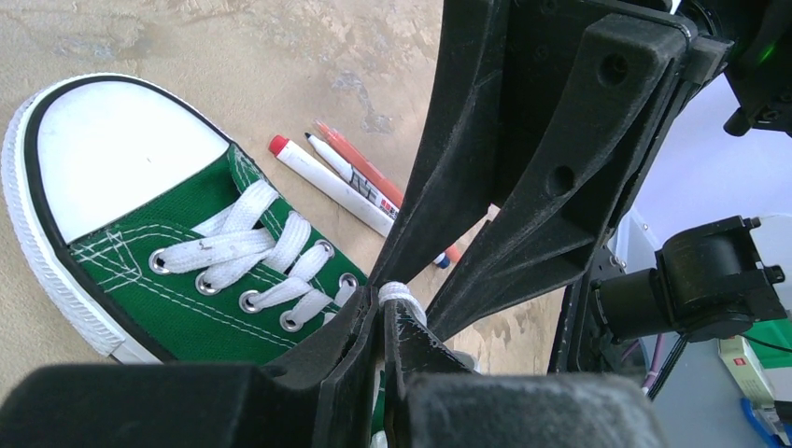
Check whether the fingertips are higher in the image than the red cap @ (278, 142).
No.
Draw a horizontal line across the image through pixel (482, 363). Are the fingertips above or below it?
The fingertips appear above pixel (482, 363) in the image.
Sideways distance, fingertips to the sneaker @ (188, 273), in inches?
Close to 2.7 inches left.
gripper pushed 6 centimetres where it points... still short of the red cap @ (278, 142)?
yes
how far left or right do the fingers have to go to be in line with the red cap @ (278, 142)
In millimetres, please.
62 millimetres left or so.
